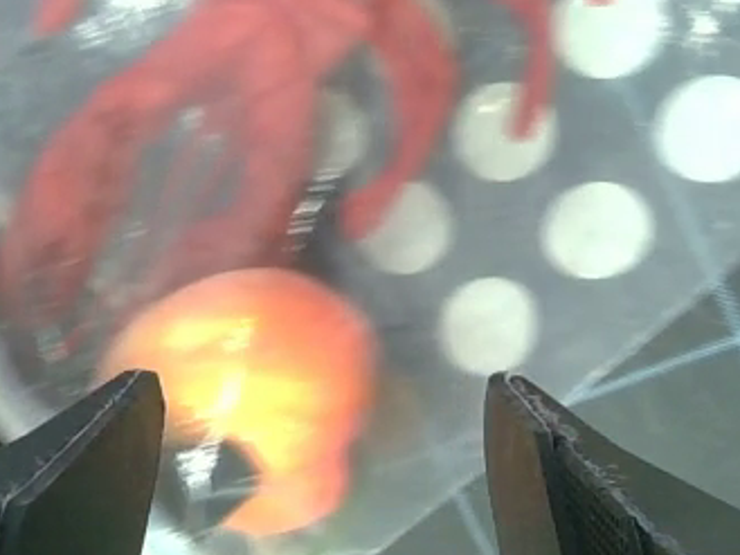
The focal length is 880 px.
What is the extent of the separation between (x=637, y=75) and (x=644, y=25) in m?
0.014

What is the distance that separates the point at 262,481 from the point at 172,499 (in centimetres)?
2.3

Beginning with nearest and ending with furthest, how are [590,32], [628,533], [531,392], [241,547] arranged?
[628,533] → [531,392] → [241,547] → [590,32]

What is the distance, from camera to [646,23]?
249 millimetres

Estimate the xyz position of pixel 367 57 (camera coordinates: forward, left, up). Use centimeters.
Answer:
(27.6, 0.1, 6.9)

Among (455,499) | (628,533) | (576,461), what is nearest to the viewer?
(628,533)

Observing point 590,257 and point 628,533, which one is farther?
point 590,257

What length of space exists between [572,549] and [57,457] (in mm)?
58

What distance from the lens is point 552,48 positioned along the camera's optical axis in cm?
25.9

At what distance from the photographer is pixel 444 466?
11.86 inches

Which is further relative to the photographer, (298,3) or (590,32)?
(298,3)

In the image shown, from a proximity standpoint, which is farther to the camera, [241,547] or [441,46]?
[441,46]

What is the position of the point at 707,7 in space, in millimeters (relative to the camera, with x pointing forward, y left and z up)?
(243, -92, 73)

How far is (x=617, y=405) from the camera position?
0.910 ft

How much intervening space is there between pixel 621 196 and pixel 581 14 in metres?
0.054

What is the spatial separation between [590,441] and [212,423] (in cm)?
11.7

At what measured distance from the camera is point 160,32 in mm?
292

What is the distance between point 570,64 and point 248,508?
0.154 meters

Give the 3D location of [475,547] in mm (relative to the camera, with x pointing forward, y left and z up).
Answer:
(305, -36, -93)

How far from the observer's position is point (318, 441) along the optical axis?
0.725ft

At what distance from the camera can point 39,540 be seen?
0.086 meters

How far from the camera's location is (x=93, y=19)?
0.299 meters

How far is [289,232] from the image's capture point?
29.3cm
